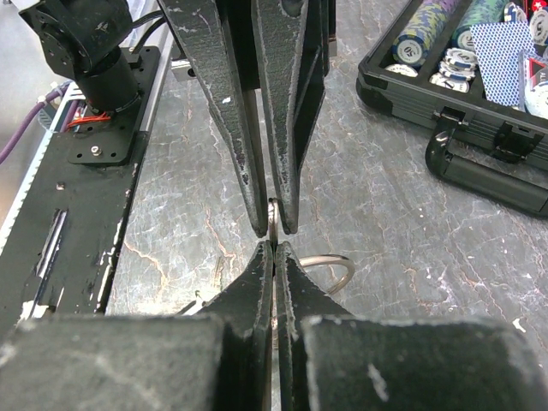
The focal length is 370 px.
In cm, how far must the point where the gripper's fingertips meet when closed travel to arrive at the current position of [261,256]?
2.6

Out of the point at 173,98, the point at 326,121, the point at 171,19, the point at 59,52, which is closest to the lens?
the point at 171,19

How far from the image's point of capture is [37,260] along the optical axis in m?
0.358

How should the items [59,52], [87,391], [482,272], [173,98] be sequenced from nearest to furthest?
[87,391] → [482,272] → [59,52] → [173,98]

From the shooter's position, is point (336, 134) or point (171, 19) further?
point (336, 134)

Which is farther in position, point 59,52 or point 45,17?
point 59,52

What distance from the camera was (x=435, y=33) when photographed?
1.297 ft

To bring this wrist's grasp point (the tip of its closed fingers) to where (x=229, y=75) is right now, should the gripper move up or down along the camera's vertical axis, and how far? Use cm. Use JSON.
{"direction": "up", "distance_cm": 6.1}

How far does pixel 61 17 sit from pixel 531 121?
0.425 m

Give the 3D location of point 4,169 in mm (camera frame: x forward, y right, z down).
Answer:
(423, -307, -41)

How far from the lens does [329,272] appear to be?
33.0cm

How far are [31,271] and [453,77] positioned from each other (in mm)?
458

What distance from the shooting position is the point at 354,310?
0.311m

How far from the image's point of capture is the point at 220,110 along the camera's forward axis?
5.08 inches

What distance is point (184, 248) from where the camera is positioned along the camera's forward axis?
0.354 metres

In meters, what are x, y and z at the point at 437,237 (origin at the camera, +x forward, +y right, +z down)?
(0.338, 0.150, 0.030)

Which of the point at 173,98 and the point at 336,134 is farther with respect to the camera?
the point at 173,98

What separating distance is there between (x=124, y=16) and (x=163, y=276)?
26.0cm

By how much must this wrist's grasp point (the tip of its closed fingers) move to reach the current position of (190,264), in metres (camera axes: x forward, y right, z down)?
(0.197, -0.078, 0.037)

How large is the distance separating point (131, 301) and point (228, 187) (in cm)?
14.3

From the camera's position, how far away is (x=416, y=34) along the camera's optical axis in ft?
1.274

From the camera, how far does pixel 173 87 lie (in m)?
0.474

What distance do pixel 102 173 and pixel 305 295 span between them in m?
0.378

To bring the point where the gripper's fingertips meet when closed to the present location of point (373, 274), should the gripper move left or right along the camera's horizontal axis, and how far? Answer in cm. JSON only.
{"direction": "right", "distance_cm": 8.8}

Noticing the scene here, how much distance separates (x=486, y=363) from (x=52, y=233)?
16.42 inches

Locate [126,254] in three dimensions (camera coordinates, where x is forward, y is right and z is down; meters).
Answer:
(0.357, -0.142, 0.047)

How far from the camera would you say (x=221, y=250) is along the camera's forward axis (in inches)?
13.79
